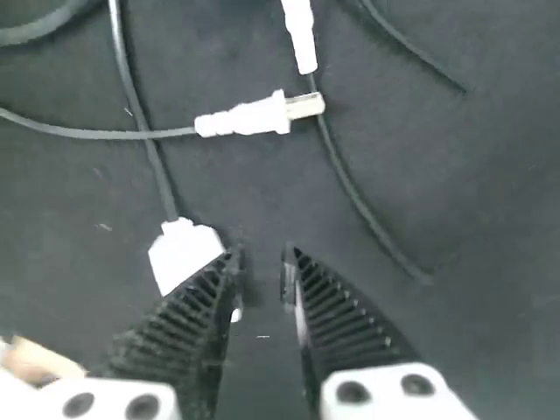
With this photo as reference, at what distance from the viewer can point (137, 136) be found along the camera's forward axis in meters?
0.181

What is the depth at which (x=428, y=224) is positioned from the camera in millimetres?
208

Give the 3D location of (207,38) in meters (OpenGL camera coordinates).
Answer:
(-0.028, 0.069, -0.167)

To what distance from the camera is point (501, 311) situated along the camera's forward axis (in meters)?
0.234

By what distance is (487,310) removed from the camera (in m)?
0.233

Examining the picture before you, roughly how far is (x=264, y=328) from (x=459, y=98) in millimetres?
156

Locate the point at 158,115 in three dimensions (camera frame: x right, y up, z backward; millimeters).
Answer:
(-52, 39, -178)

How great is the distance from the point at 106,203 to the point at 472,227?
0.187 m

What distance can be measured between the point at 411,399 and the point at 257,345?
0.557ft

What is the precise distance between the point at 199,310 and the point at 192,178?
0.099m

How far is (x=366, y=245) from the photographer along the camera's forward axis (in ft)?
0.691

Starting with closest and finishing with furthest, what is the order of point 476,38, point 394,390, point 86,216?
point 394,390, point 476,38, point 86,216

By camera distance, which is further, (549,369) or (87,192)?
(549,369)

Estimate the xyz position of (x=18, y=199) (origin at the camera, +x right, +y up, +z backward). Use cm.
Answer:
(-12.1, 0.2, -18.9)

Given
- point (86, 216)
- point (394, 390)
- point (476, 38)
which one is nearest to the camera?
point (394, 390)

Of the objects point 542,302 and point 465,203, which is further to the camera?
point 542,302

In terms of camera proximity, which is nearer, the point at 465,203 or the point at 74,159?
the point at 74,159

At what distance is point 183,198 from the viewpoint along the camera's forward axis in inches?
7.64

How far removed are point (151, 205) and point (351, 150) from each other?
0.100m

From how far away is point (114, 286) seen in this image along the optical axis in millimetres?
210

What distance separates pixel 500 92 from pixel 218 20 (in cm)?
13.0

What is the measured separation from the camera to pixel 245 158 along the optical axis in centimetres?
18.8

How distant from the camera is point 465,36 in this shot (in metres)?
0.172
